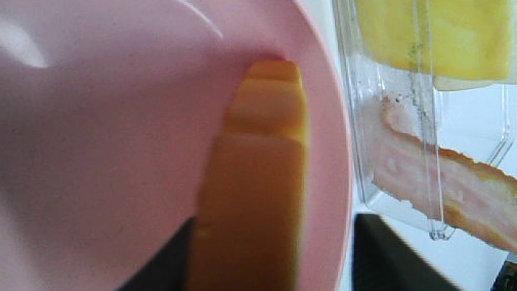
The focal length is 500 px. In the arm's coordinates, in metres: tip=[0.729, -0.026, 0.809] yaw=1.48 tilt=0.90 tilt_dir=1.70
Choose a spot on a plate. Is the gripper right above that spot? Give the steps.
Plate: pixel (115, 16)
Spot straight below the gripper: (106, 186)
Error right in the picture ≈ 0.005 m
Error up in the picture ≈ 0.055 m
Picture right, in the arm's axes = (cos(yaw), sin(yaw)) = (cos(1.48), sin(1.48)) = (0.091, 0.996)
Picture up, in the arm's axes = (-sin(yaw), cos(yaw)) = (-0.996, 0.091)
Move = error right × picture right + error up × picture up = 0.005 × (0.091, 0.996) + 0.055 × (-0.996, 0.091) = (-0.054, 0.010) m
New position = tip + move = (0.729, -0.026) + (-0.054, 0.010) = (0.675, -0.016) m
Distance to move = √((-0.054)² + 0.010²) = 0.055 m
Lined up (within 0.02 m)? 0.055 ≥ 0.02, so no
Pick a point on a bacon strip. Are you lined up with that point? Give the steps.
Bacon strip: pixel (485, 204)
Spot straight below the gripper: (106, 186)
Error right in the picture ≈ 0.154 m
Error up in the picture ≈ -0.030 m
Picture right, in the arm's axes = (cos(yaw), sin(yaw)) = (cos(1.48), sin(1.48)) = (0.091, 0.996)
Picture up, in the arm's axes = (-sin(yaw), cos(yaw)) = (-0.996, 0.091)
Move = error right × picture right + error up × picture up = 0.154 × (0.091, 0.996) + (-0.030) × (-0.996, 0.091) = (0.044, 0.151) m
New position = tip + move = (0.729, -0.026) + (0.044, 0.151) = (0.773, 0.125) m
Distance to move = √(0.044² + 0.151²) = 0.157 m
Lined up (within 0.02 m)? 0.157 ≥ 0.02, so no
